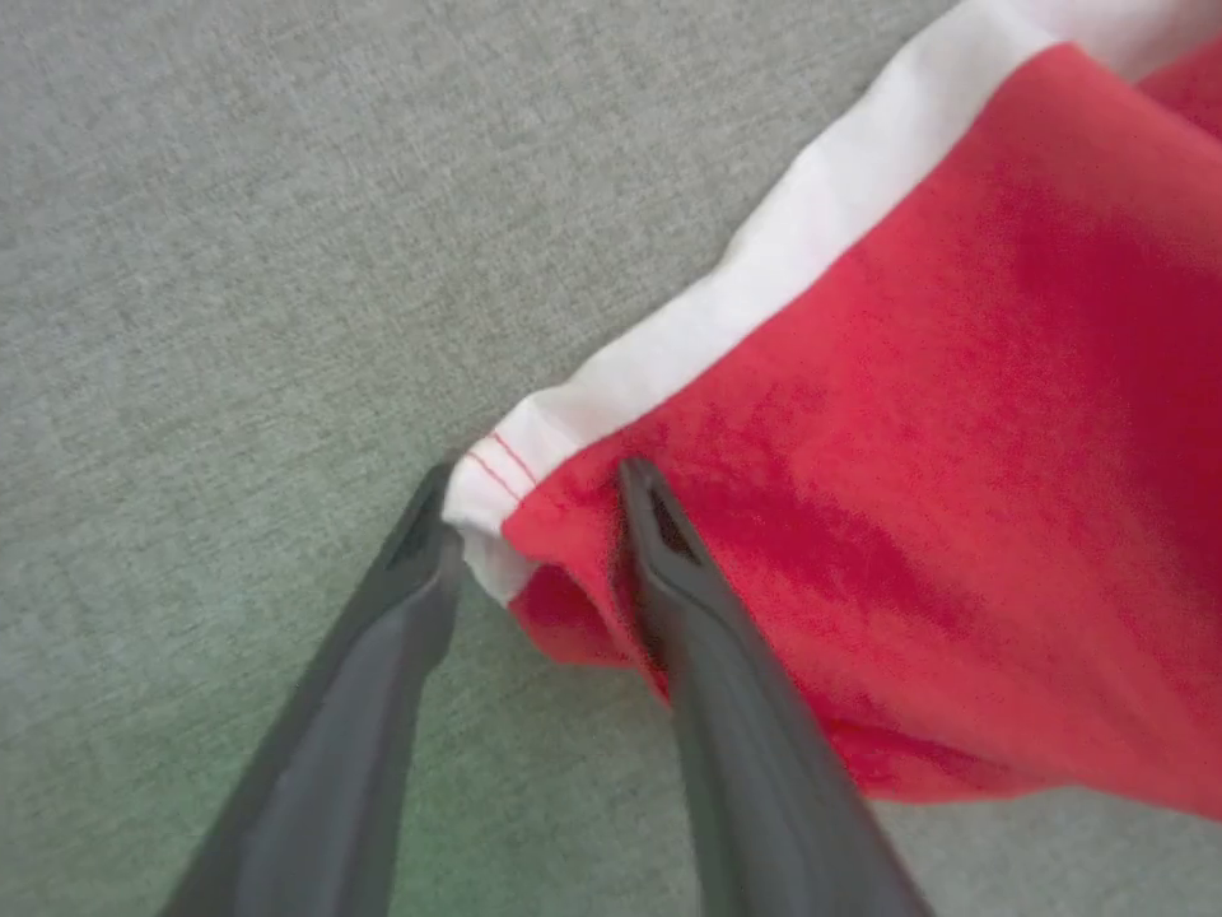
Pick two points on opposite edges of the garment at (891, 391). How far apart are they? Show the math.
True size ≈ 12.2 cm
Edges: (891, 60), (891, 799)
Size in the image = 799 - 60 = 739 px
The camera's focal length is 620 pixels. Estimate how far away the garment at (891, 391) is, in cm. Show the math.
Depth = focal length * true size / size in the image = 620 * 12.2 / 739 = 10.2 cm
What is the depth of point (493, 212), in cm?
9.8
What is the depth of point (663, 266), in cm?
9.9
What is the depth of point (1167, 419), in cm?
9.8
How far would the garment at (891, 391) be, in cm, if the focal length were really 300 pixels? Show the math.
Depth = focal length * true size / size in the image = 300 * 12.2 / 739 = 5.0 cm
